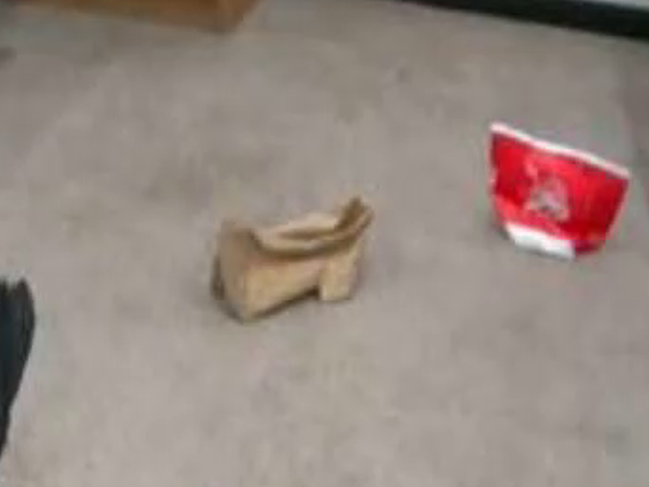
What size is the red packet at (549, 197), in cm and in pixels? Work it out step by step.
True span ≈ 14.2 cm
Edges: (492, 179), (614, 219)
Apparent span = √((614 - 492)² + (219 - 179)²) = 128 px
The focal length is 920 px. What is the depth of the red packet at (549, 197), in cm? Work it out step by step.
Depth = focal length · true span / apparent span = 920 · 14.2 / 128 = 102.1 cm
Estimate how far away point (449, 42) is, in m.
1.641
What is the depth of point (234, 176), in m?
1.152
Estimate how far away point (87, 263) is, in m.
0.962
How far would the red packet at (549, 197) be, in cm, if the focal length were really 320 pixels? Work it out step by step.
Depth = focal length · true span / apparent span = 320 · 14.2 / 128 = 35.5 cm
